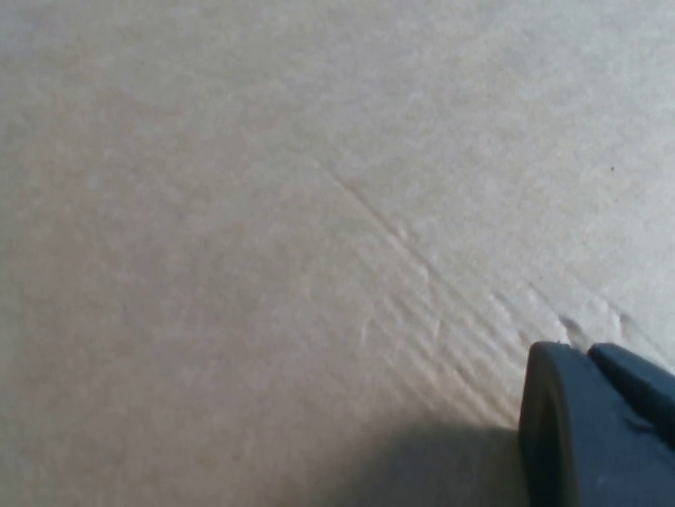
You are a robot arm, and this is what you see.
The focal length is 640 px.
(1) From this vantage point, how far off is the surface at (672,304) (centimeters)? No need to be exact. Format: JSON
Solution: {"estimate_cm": 13}
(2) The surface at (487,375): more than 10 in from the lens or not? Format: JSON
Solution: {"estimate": false}
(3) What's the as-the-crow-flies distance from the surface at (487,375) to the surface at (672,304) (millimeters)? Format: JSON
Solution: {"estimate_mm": 44}
